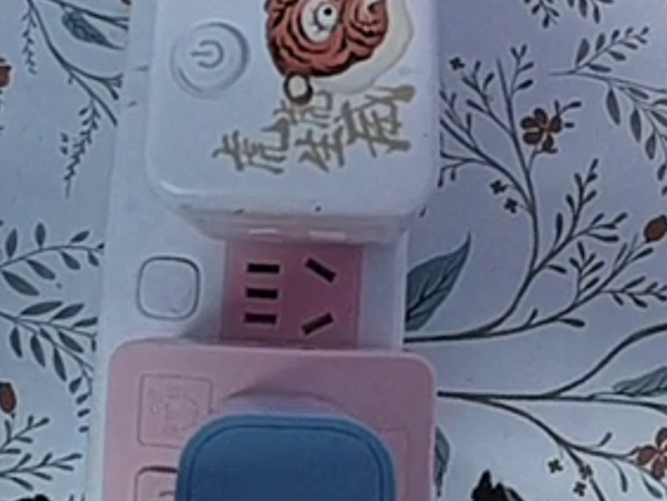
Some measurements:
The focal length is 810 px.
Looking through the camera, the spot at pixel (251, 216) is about 15.2 centimetres away.
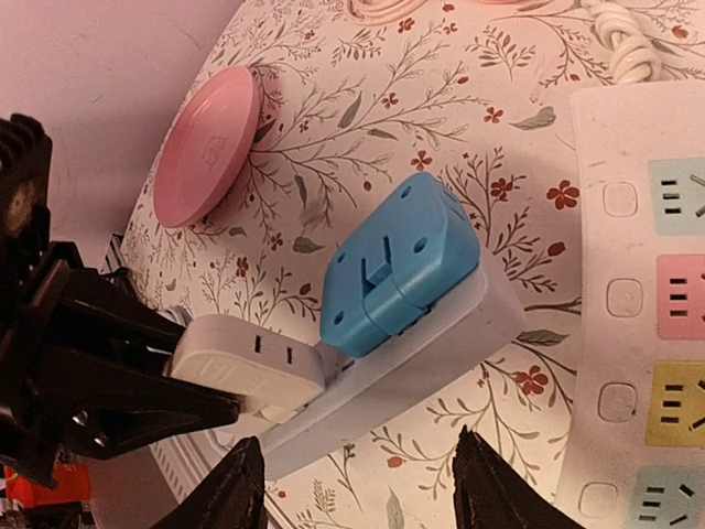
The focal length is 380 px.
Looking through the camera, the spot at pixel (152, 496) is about 34.9 centimetres away.
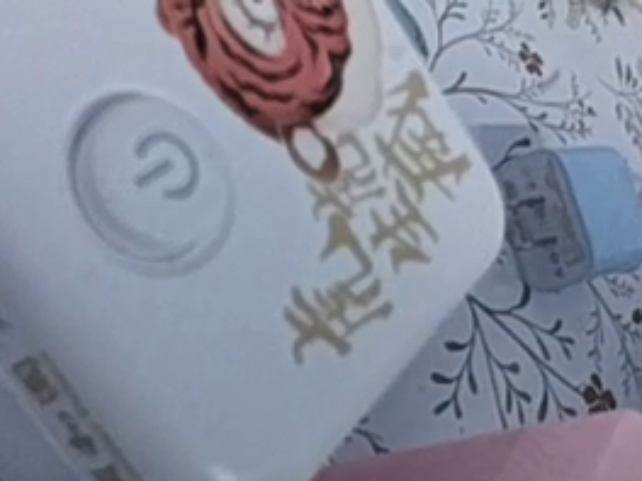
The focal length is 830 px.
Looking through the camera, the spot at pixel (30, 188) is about 5.7 centimetres away.
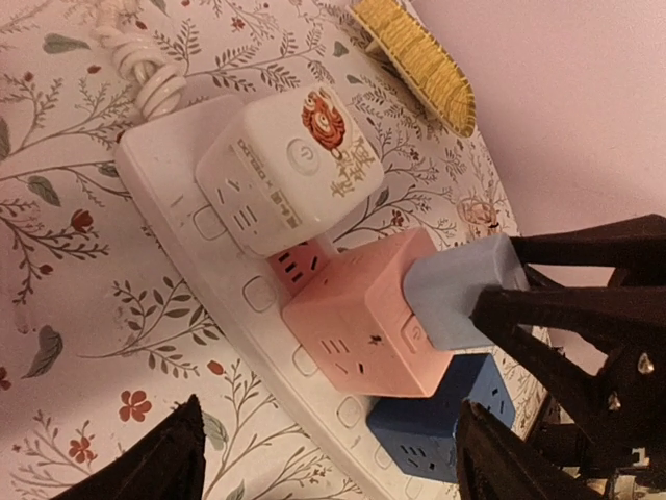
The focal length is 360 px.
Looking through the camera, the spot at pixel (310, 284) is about 17.9 centimetres away.
